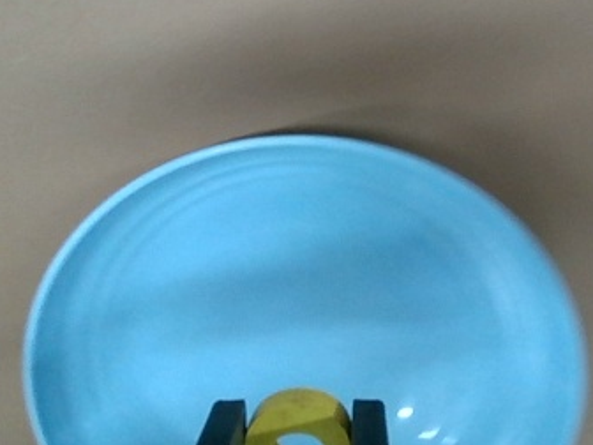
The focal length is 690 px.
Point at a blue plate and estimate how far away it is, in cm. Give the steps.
Location: (256, 269)
Edge pixels: (28, 326), (577, 321)
Size in the image = √((577 - 28)² + (326 - 321)²) = 549 px
Physical size ≈ 18.8 cm
Depth = focal length × physical size / size in the image = 690 × 18.8 / 549 = 23.6 cm
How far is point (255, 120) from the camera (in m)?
0.238
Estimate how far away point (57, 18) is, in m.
0.226
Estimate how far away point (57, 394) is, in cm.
25.0
